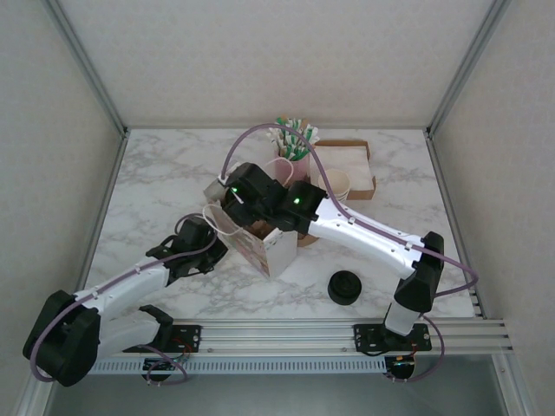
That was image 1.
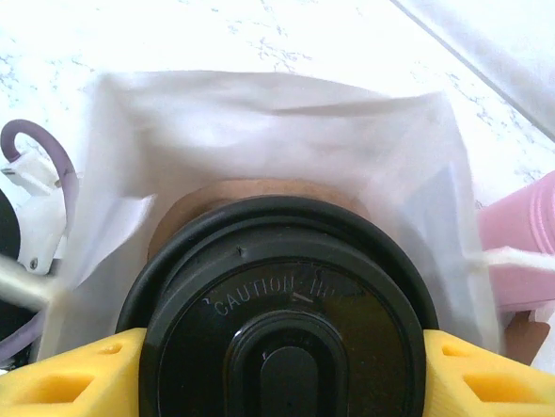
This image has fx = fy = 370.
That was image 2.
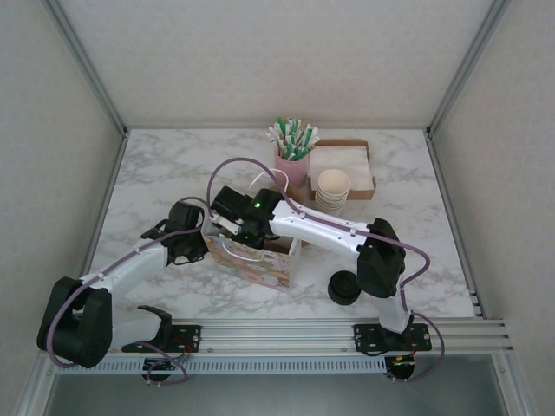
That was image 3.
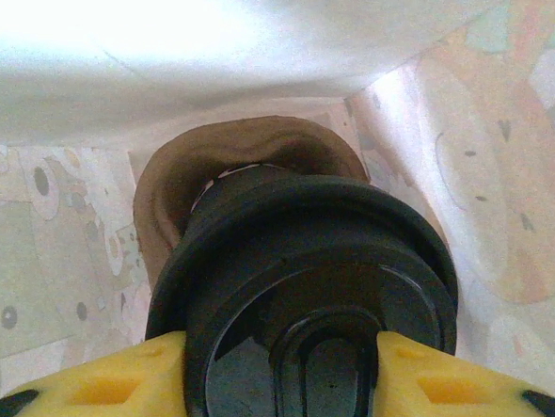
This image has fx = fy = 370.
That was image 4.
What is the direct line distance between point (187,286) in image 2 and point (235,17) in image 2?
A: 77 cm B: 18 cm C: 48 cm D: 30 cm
C: 48 cm

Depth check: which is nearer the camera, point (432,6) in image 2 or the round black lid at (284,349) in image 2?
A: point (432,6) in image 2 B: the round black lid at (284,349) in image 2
B: the round black lid at (284,349) in image 2

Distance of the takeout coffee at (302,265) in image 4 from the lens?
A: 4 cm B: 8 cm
B: 8 cm

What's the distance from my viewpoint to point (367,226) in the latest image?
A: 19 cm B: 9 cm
B: 9 cm

